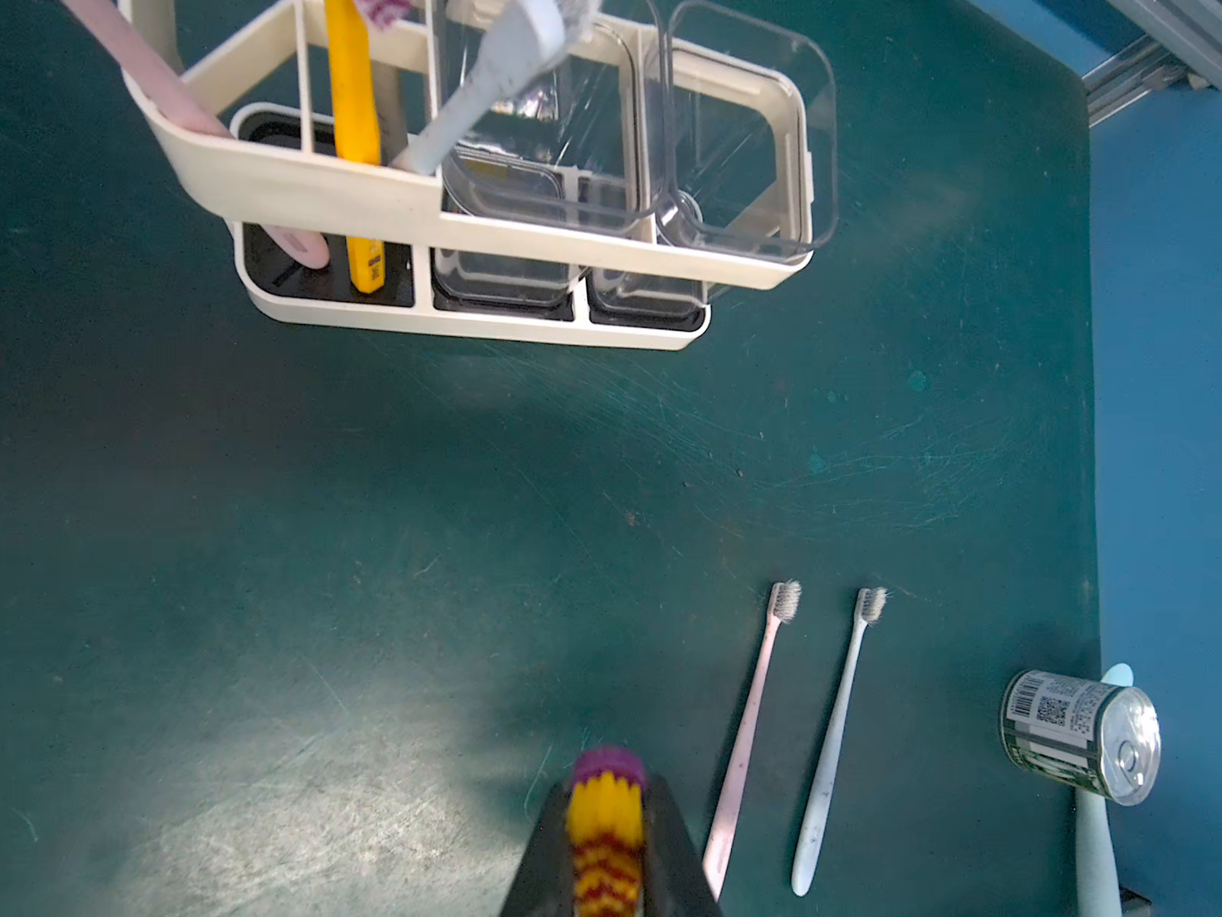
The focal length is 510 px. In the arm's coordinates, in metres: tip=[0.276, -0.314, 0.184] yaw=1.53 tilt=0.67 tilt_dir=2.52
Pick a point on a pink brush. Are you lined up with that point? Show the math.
Pink brush: pixel (186, 112)
Spot straight below the gripper: (606, 791)
Gap right in the picture ≈ -0.085 m
Gap up in the picture ≈ 0.139 m
Picture right, in the arm's axes = (cos(yaw), sin(yaw)) = (cos(1.53), sin(1.53)) = (0.041, 0.999)
Picture up, in the arm's axes = (-sin(yaw), cos(yaw)) = (-0.999, 0.041)
Move = gap right × picture right + gap up × picture up = -0.085 × (0.041, 0.999) + 0.139 × (-0.999, 0.041) = (-0.142, -0.079) m
Goal = tip + move = (0.276, -0.314) + (-0.142, -0.079) = (0.134, -0.393) m
Length of the move = √((-0.142)² + (-0.079)²) = 0.162 m
Lined up (within 0.02 m)? 0.162 ≥ 0.02, so no
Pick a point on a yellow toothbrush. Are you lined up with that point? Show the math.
Yellow toothbrush: pixel (354, 112)
Spot straight below the gripper: (606, 791)
Gap right in the picture ≈ -0.049 m
Gap up in the picture ≈ 0.150 m
Picture right, in the arm's axes = (cos(yaw), sin(yaw)) = (cos(1.53), sin(1.53)) = (0.041, 0.999)
Picture up, in the arm's axes = (-sin(yaw), cos(yaw)) = (-0.999, 0.041)
Move = gap right × picture right + gap up × picture up = -0.049 × (0.041, 0.999) + 0.150 × (-0.999, 0.041) = (-0.152, -0.043) m
Goal = tip + move = (0.276, -0.314) + (-0.152, -0.043) = (0.124, -0.357) m
Length of the move = √((-0.152)² + (-0.043)²) = 0.158 m
Lined up (within 0.02 m)? 0.158 ≥ 0.02, so no
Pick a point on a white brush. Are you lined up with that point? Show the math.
White brush: pixel (874, 597)
Spot straight below the gripper: (606, 791)
Gap right in the picture ≈ 0.258 m
Gap up in the picture ≈ 0.007 m
Picture right, in the arm's axes = (cos(yaw), sin(yaw)) = (cos(1.53), sin(1.53)) = (0.041, 0.999)
Picture up, in the arm's axes = (-sin(yaw), cos(yaw)) = (-0.999, 0.041)
Move = gap right × picture right + gap up × picture up = 0.258 × (0.041, 0.999) + 0.007 × (-0.999, 0.041) = (0.004, 0.258) m
Goal = tip + move = (0.276, -0.314) + (0.004, 0.258) = (0.280, -0.056) m
Length of the move = √(0.004² + 0.258²) = 0.258 m
Lined up (within 0.02 m)? 0.258 ≥ 0.02, so no
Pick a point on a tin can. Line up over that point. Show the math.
Tin can: pixel (1078, 727)
Spot straight below the gripper: (606, 791)
Gap right in the picture ≈ 0.400 m
Gap up in the picture ≈ -0.078 m (as if seen from straight overhead; perspective puts the point's pixel above the landing spot)
Picture right, in the arm's axes = (cos(yaw), sin(yaw)) = (cos(1.53), sin(1.53)) = (0.041, 0.999)
Picture up, in the arm's axes = (-sin(yaw), cos(yaw)) = (-0.999, 0.041)
Move = gap right × picture right + gap up × picture up = 0.400 × (0.041, 0.999) + (-0.078) × (-0.999, 0.041) = (0.094, 0.396) m
Goal = tip + move = (0.276, -0.314) + (0.094, 0.396) = (0.370, 0.082) m
Length of the move = √(0.094² + 0.396²) = 0.407 m
Lined up before moving (within 0.02 m)? 0.407 ≥ 0.02, so no
